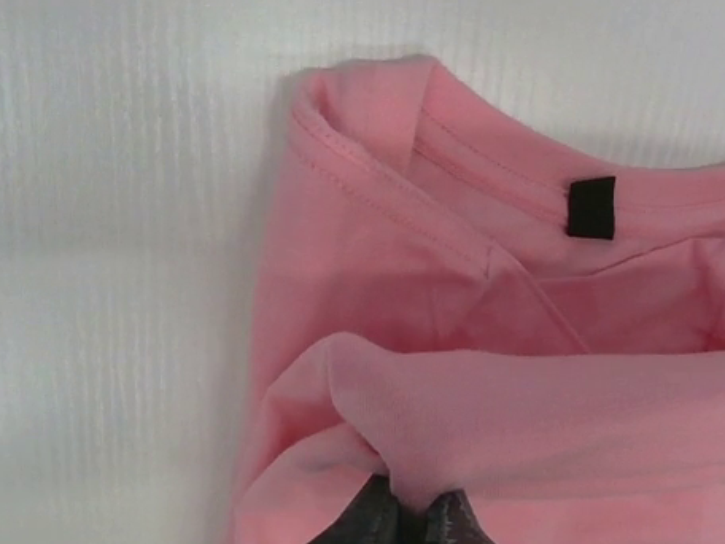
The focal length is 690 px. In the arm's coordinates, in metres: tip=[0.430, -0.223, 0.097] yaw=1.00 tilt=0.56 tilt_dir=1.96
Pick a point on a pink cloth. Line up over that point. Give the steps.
Pink cloth: at (695, 462)
Where the gripper would land: (342, 353)
Offset right in the picture ≈ 0.085 m
Offset up in the picture ≈ -0.018 m
Picture right, in the arm's axes = (cos(yaw), sin(yaw)) = (cos(1.00), sin(1.00)) = (0.540, 0.841)
Picture up, in the arm's axes = (-sin(yaw), cos(yaw)) = (-0.841, 0.540)
Move = offset right × picture right + offset up × picture up = 0.085 × (0.540, 0.841) + (-0.018) × (-0.841, 0.540) = (0.061, 0.062) m
Goal = tip + move = (0.430, -0.223) + (0.061, 0.062) = (0.491, -0.161) m
Distance to move = √(0.061² + 0.062²) = 0.087 m
Lined up to begin with (within 0.02 m)? 0.087 ≥ 0.02, so no
